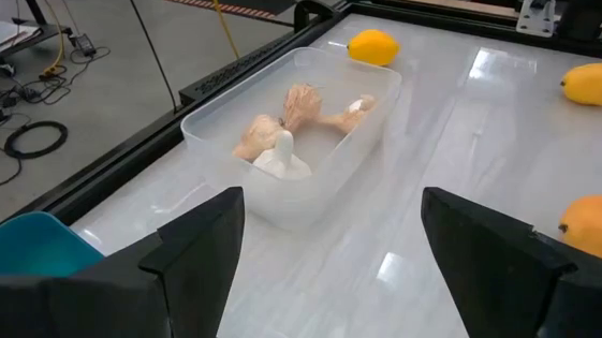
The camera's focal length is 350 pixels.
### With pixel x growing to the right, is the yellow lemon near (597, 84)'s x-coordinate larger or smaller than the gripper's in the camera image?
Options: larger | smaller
larger

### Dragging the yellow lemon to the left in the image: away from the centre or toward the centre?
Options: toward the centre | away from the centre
toward the centre

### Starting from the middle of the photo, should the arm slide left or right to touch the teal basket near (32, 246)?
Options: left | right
left

